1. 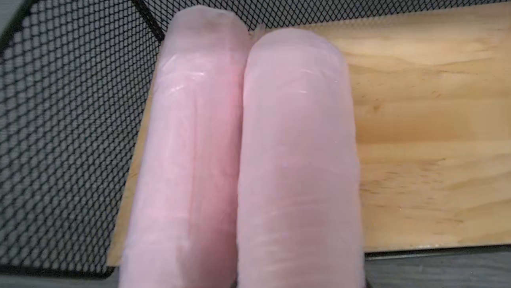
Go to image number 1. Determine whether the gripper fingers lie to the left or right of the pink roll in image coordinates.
right

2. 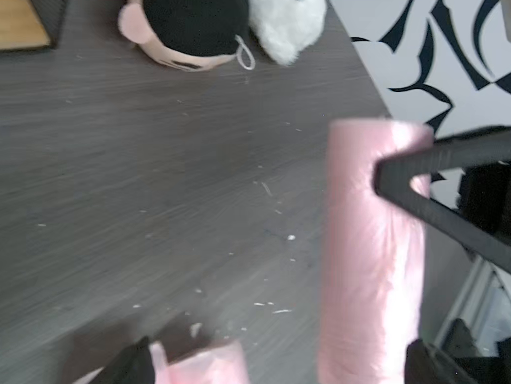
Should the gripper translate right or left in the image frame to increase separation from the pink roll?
left

